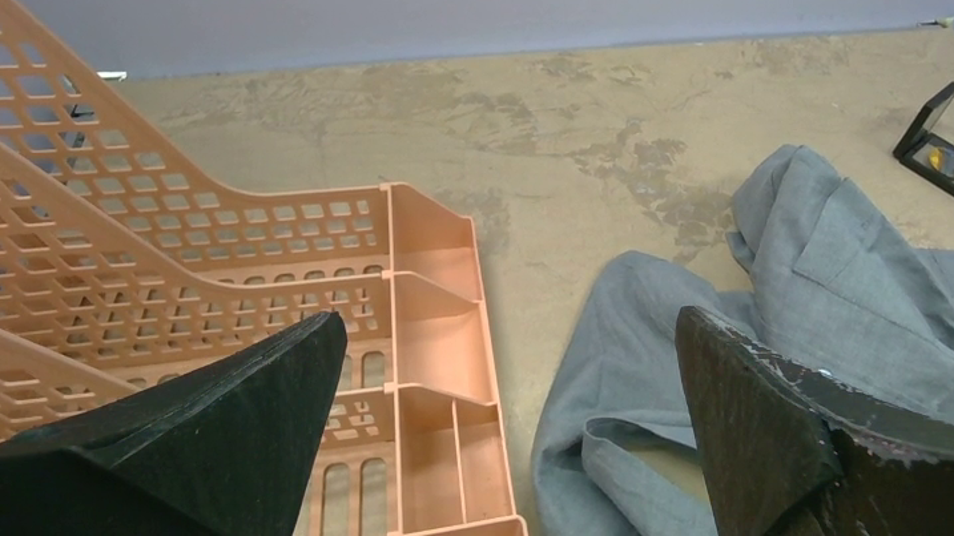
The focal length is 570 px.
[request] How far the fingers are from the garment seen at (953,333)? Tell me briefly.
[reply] Around 15.8 in, I'd say.
